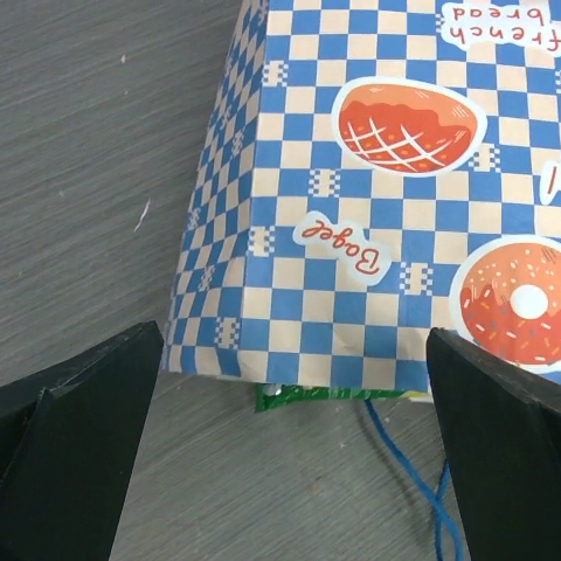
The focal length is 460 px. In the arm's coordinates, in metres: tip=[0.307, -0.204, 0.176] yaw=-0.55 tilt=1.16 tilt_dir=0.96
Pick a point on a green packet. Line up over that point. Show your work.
Green packet: at (272, 396)
Spot straight below the gripper: (288, 338)
Error right in the picture: about 0.005 m, after correcting for the viewing angle (in raw pixels, the point is left of the landing spot)
Error up in the picture: about -0.017 m
Picture right, in the arm's axes = (cos(yaw), sin(yaw)) = (cos(-0.55), sin(-0.55)) = (0.853, -0.523)
Picture up, in the arm's axes = (-sin(yaw), cos(yaw)) = (0.523, 0.853)
Move = error right * picture right + error up * picture up = 0.005 * (0.853, -0.523) + (-0.017) * (0.523, 0.853) = (-0.005, -0.017) m
Target = tip + move = (0.307, -0.204) + (-0.005, -0.017) = (0.302, -0.221) m
Distance to move = sqrt((-0.005)^2 + (-0.017)^2) = 0.018 m
Lined up to begin with (within 0.02 m)? 0.018 < 0.02, so yes
